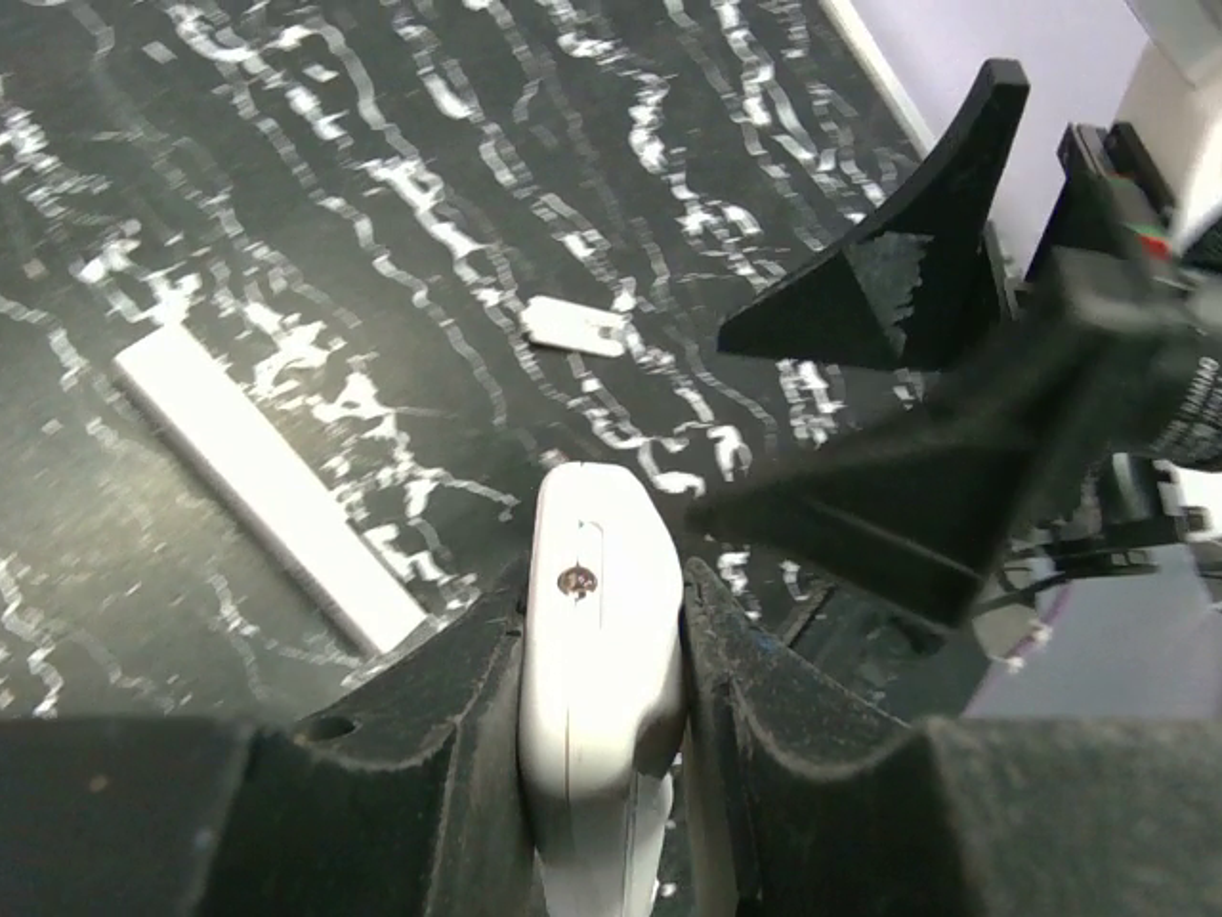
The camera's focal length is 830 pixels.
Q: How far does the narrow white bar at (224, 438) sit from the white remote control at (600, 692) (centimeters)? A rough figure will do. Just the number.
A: 26
